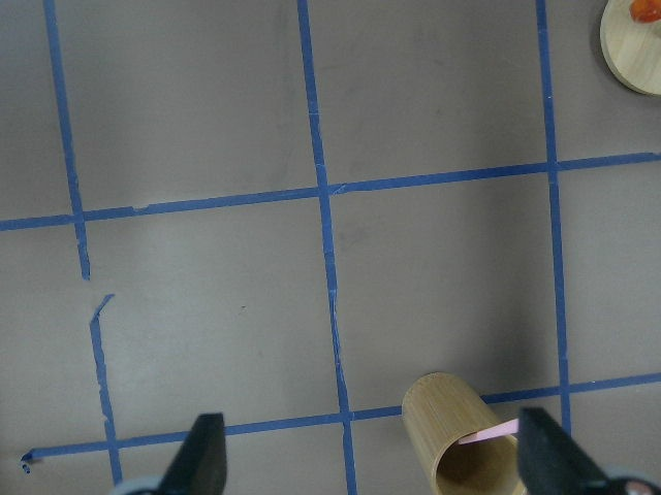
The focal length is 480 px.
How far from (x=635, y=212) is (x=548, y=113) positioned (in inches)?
5.50

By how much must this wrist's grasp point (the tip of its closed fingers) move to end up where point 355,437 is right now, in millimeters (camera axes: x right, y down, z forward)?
(13, 144, 348)

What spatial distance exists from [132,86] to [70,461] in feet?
1.282

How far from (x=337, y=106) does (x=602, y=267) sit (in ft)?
1.061

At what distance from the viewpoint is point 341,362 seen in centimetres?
50.1

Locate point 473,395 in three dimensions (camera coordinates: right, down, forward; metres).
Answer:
(0.134, 0.141, 0.456)

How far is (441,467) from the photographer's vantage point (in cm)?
44.5

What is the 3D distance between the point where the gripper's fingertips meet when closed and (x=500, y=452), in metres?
0.324

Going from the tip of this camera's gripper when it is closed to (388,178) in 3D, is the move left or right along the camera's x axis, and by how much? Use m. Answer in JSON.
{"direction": "right", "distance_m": 0.045}

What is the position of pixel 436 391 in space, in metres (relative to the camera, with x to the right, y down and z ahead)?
(0.100, 0.139, 0.465)

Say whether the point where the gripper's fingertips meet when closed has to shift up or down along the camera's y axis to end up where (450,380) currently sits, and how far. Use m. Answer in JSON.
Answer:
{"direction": "down", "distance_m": 0.077}

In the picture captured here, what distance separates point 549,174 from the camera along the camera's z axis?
493mm

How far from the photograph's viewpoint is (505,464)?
41.5 centimetres

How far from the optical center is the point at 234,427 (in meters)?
0.502

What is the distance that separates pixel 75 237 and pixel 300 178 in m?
0.231

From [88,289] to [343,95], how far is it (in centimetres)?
32.1

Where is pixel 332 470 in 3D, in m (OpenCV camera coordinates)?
(-0.001, 0.238, 0.511)

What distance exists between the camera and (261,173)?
480 mm

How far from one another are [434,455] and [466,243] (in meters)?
0.211

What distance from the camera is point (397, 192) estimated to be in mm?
488

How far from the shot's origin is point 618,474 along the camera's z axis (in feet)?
1.721

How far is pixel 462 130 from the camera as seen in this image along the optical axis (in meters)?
0.484
